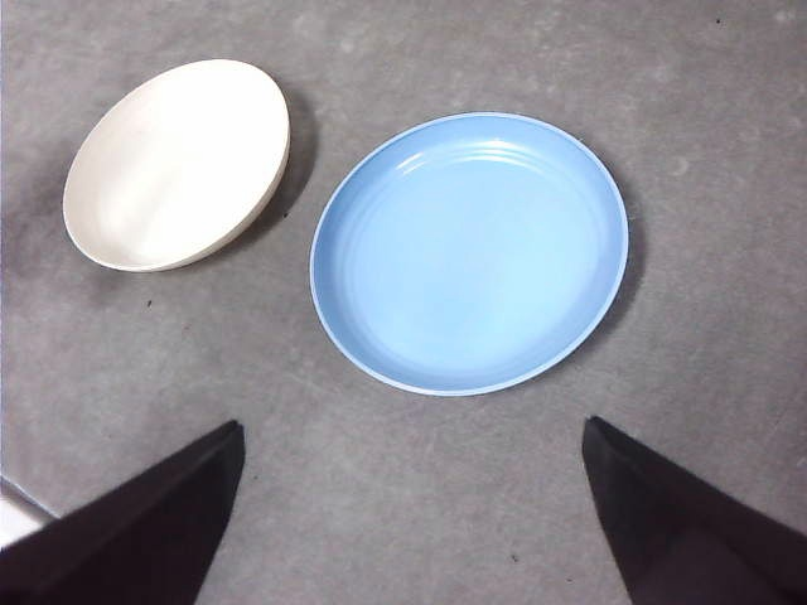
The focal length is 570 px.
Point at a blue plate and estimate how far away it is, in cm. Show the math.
Pixel: (469, 251)
Edge pixels: (310, 254), (628, 254)
Size in pixels = 628 - 310 = 318 px
Real size: about 19.7 cm
Distance from the camera = focal length * real size / size in pixels = 570 * 19.7 / 318 = 35.3 cm
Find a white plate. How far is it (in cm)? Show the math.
Pixel: (177, 164)
Edge pixels: (72, 239), (284, 97)
Size in pixels = sqrt((284 - 72)^2 + (239 - 97)^2) = 255 px
Real size: about 19.5 cm
Distance from the camera = focal length * real size / size in pixels = 570 * 19.5 / 255 = 43.6 cm
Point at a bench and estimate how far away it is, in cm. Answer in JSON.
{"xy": [405, 479], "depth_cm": 33.0}
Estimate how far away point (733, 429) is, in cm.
29.7
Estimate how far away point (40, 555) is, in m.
0.073
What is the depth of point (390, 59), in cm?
47.3
